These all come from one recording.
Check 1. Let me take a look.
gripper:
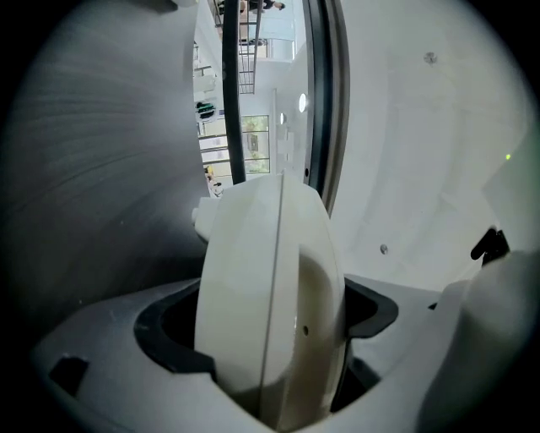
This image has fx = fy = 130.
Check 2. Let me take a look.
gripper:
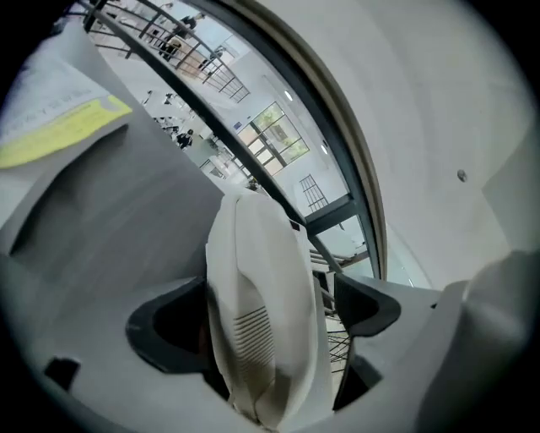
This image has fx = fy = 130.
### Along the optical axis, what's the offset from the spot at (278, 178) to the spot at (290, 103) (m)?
-3.16

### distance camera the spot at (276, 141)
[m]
6.98

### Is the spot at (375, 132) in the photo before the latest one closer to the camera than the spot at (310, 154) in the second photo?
yes

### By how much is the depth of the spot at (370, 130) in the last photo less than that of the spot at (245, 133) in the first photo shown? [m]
3.58

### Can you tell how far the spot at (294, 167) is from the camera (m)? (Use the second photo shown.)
7.62

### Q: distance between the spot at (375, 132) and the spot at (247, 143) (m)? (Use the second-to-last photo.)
6.49

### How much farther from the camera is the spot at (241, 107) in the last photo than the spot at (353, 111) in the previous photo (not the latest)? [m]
3.29

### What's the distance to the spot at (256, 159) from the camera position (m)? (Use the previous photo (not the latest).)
7.48

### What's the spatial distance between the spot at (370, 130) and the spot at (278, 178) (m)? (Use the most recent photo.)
5.79

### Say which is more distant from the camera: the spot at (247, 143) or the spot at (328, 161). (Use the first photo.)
spot at (247, 143)

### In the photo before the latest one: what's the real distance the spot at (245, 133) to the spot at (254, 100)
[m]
1.90

